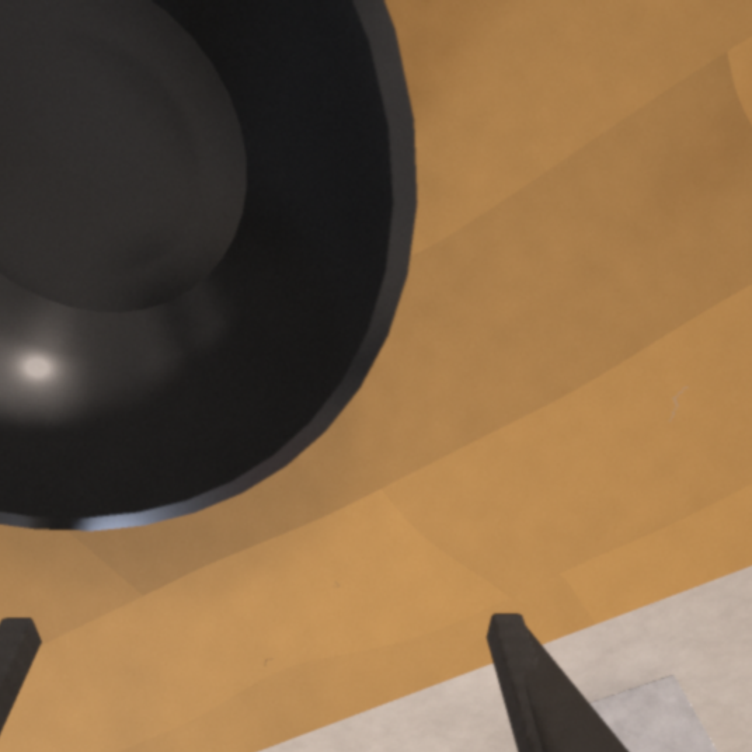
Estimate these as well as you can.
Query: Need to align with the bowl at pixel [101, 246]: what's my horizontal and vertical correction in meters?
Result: 0.032m to the left and 0.055m up, then it's aligned.
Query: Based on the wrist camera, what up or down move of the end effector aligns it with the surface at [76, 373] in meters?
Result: Target offset 0.032m up.
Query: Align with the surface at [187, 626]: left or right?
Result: Left for the surface at [187, 626].
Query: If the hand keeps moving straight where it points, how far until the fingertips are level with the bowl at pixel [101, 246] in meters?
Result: 0.044m in the pointing direction.
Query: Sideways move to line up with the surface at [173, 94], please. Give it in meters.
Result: From here, 0.014m to the left.
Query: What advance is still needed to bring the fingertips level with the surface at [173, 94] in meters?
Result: Close to 0.044m.
